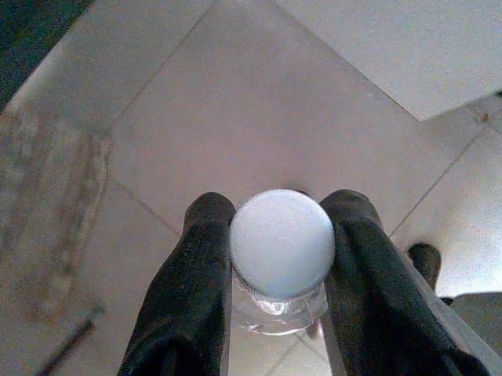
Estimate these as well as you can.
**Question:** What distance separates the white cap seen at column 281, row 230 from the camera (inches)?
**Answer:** 3.1 in.

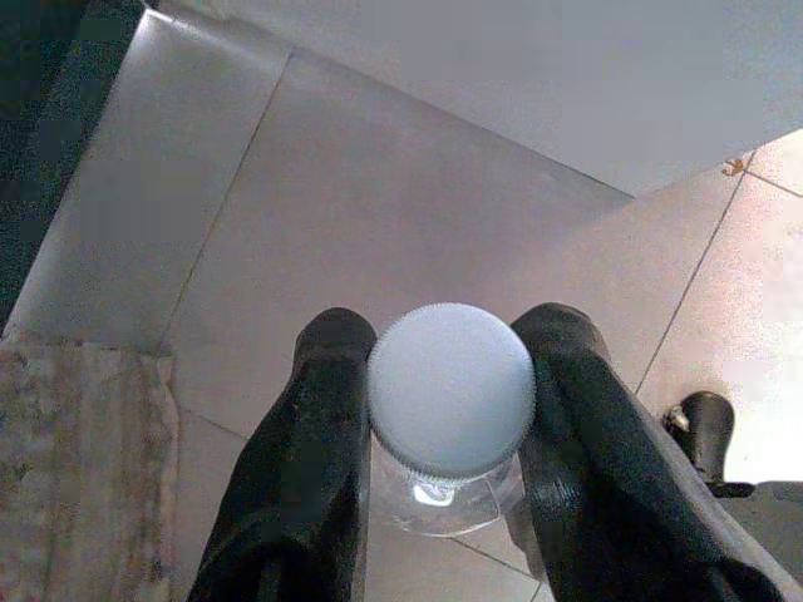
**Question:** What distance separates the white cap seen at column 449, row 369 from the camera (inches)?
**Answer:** 3.1 in.

